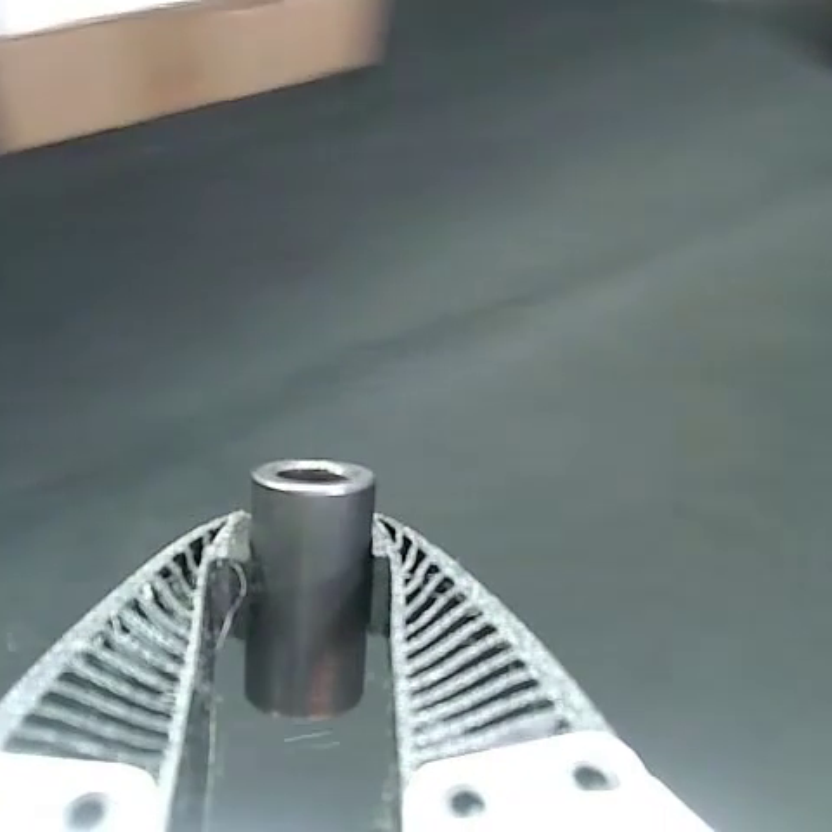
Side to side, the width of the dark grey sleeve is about 19 millimeters.
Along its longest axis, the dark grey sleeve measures 41 millimeters.
